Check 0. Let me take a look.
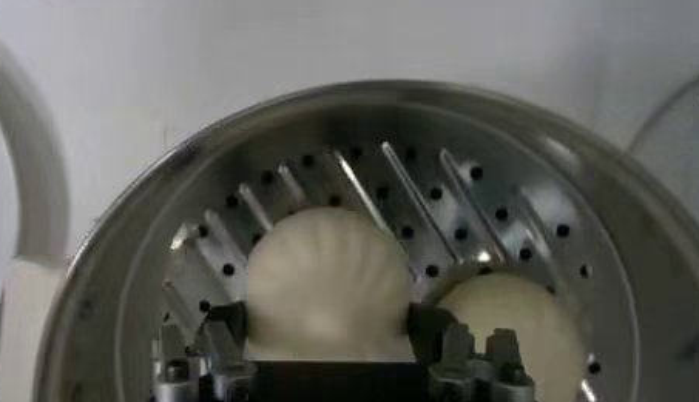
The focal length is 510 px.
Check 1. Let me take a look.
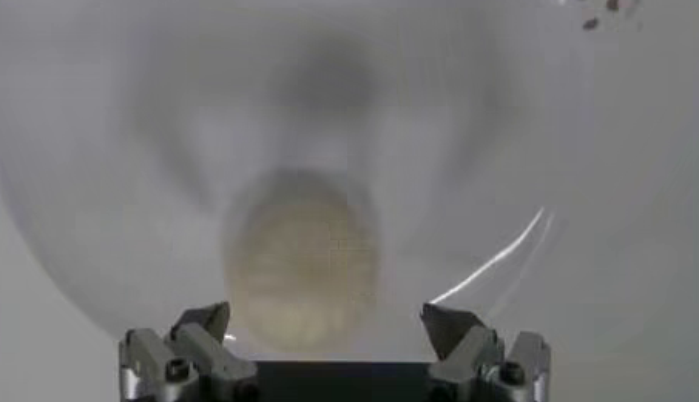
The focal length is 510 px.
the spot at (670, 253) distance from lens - 35 cm.
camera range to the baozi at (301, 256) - 29 cm.
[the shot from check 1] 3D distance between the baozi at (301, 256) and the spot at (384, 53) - 12 cm.
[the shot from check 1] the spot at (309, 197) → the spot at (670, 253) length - 24 cm.
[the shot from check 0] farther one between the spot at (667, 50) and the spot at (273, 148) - The spot at (667, 50).
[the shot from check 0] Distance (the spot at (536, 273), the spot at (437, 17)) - 22 cm.
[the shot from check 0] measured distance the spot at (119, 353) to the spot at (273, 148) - 14 cm.
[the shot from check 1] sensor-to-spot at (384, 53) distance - 29 cm.
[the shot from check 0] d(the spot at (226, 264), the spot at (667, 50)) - 37 cm.
